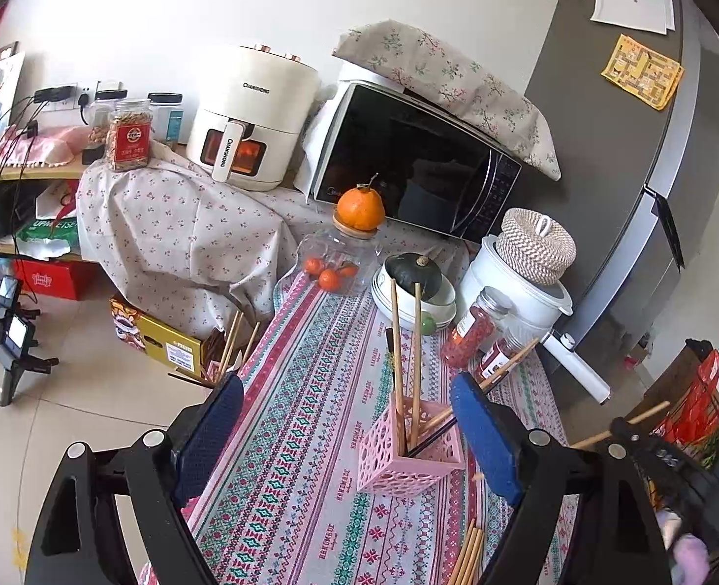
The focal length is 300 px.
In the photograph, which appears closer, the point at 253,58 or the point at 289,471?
the point at 289,471

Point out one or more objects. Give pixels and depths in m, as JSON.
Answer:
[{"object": "pink holder", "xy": [409, 464], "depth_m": 0.241}]

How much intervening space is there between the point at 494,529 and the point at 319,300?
0.460 meters

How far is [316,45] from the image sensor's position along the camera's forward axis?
62.3cm

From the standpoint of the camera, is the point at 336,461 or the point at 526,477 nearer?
the point at 526,477

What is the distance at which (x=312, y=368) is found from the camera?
0.408 m

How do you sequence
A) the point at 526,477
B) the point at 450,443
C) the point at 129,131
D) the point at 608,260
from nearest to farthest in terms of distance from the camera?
the point at 526,477, the point at 450,443, the point at 129,131, the point at 608,260

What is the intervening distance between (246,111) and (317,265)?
33.9cm

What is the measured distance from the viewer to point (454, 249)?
767mm

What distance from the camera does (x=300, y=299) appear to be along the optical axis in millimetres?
514

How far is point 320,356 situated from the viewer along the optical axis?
0.432m

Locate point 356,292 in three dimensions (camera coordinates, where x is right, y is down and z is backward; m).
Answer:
(-0.006, 0.001, -0.591)

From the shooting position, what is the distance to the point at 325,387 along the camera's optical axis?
391mm

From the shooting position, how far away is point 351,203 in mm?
488

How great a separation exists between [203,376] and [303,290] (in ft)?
1.112

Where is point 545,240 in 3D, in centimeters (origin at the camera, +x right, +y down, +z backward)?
(34.7, -9.8, -48.4)

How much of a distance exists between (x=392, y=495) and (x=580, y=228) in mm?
757

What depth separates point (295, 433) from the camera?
0.320 m
